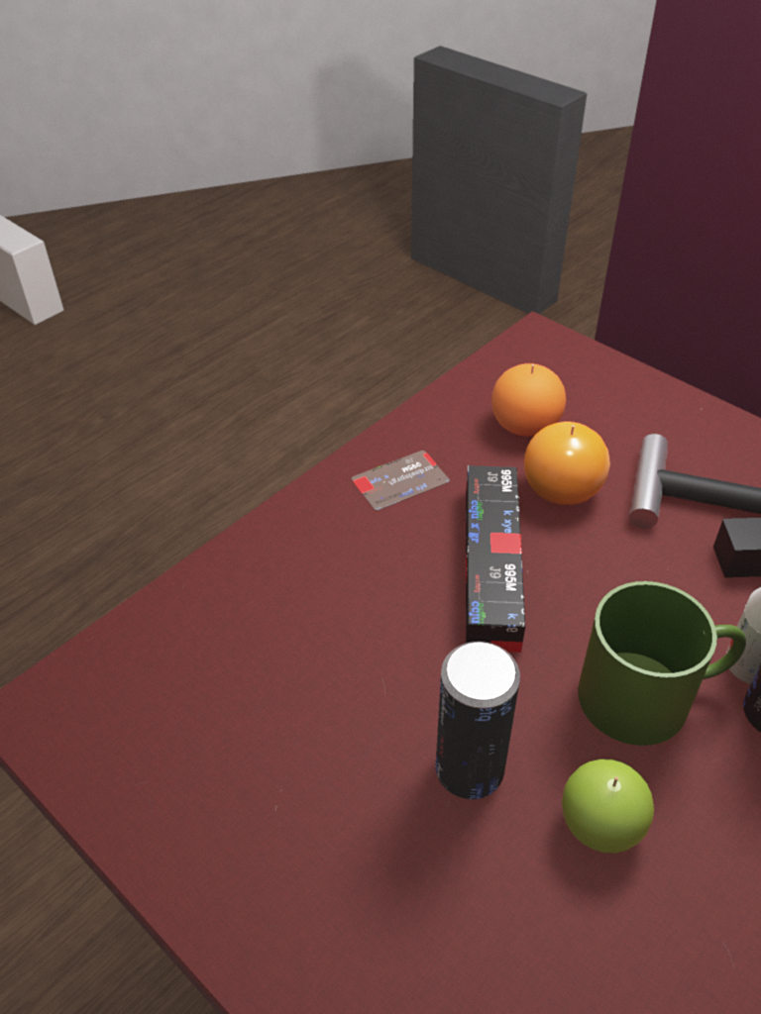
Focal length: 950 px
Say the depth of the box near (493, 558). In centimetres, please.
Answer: 83.2 centimetres.
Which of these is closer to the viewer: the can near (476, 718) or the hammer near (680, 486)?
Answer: The can.
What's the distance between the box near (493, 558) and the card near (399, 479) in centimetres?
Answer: 16.5 centimetres.
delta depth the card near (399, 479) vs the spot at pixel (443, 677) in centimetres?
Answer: 32.2 centimetres.
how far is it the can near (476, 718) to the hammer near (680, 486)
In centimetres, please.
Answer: 40.0 centimetres.
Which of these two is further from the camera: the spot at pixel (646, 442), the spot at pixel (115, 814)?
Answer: The spot at pixel (646, 442).
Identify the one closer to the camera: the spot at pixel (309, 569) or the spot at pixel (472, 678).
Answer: The spot at pixel (472, 678).
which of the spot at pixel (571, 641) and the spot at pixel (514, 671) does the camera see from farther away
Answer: The spot at pixel (571, 641).
